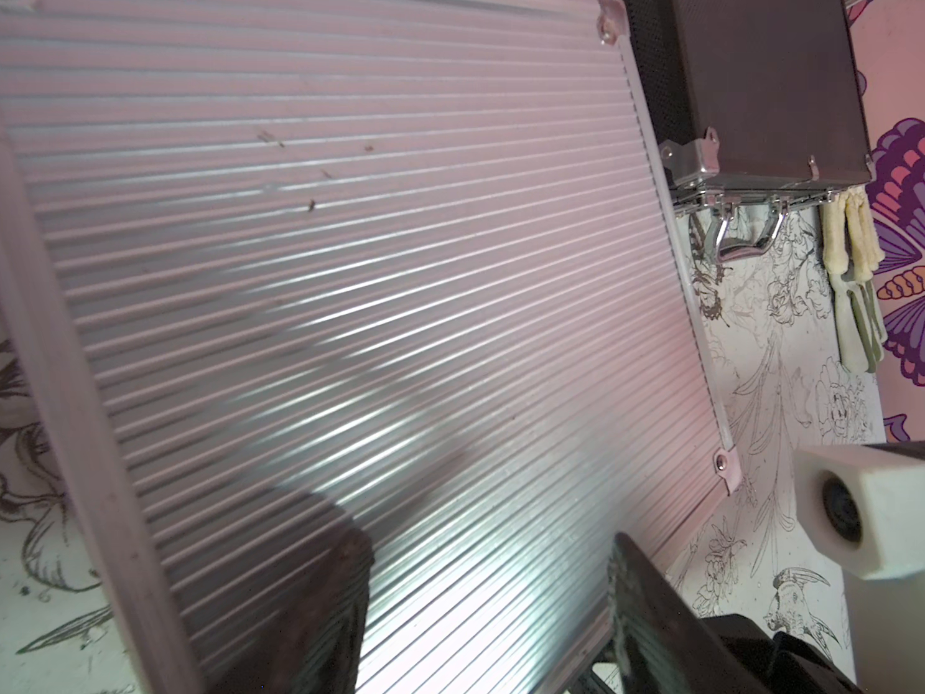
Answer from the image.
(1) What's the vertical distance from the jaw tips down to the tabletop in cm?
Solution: roughly 7.9 centimeters
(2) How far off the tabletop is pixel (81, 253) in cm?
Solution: roughly 6.5 centimeters
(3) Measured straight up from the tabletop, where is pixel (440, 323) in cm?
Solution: roughly 6.5 centimeters
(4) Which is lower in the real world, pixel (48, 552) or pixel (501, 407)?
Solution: pixel (48, 552)
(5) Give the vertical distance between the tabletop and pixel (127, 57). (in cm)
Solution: roughly 6.5 centimeters
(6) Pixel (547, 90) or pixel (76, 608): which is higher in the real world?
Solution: pixel (547, 90)
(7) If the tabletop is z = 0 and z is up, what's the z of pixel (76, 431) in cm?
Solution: roughly 6.5 centimeters
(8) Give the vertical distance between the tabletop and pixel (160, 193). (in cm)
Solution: roughly 6.5 centimeters
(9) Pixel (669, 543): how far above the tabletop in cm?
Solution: roughly 6.4 centimeters
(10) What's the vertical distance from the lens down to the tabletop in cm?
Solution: roughly 16.3 centimeters
